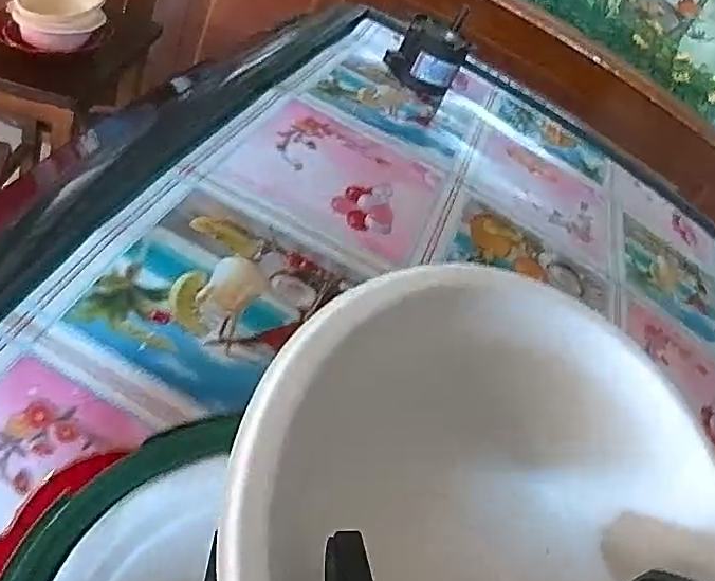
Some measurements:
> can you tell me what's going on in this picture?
a big white bowl is close to the camera over a table with a colorful fruit and flower print cover, with red and green rimmed dishes beside it and a small black object at the far end.
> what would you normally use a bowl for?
holding food
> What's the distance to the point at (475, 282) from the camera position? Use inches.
5.4
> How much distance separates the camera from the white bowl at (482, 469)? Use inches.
6.0
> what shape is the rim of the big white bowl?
it's rounded, like a circle or oval.
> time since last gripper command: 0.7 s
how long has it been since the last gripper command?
0.7 s
